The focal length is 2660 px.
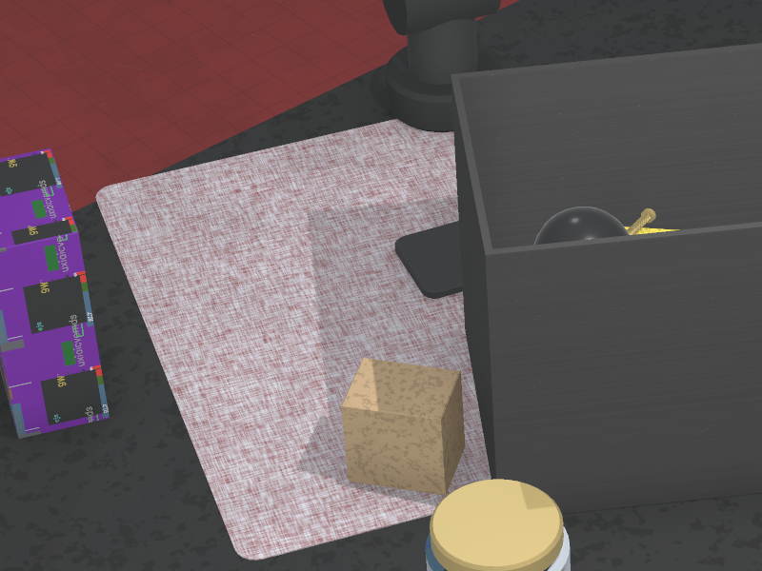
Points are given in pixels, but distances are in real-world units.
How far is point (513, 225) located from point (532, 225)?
13 millimetres

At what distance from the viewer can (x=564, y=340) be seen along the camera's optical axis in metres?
1.66

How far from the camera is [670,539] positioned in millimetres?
1727

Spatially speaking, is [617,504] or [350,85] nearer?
[617,504]

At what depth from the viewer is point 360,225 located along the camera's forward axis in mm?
2015

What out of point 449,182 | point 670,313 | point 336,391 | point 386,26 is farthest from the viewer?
point 386,26

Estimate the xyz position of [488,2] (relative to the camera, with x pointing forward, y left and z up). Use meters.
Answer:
(2.053, -0.083, 0.218)

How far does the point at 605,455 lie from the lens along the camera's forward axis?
172.3 centimetres

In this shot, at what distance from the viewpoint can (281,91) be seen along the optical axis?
327.3 cm

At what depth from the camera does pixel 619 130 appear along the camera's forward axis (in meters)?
1.81

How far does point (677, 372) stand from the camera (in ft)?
5.53

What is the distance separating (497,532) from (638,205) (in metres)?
0.36

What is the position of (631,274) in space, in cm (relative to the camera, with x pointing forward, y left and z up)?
(163.4, -15.4, 0.7)

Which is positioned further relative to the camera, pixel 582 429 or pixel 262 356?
pixel 262 356

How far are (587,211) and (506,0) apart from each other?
1.70 metres

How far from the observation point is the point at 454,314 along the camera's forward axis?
6.309ft

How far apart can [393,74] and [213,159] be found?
158 millimetres

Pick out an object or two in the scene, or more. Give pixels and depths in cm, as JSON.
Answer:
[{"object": "bolt", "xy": [642, 221], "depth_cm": 179.8}]
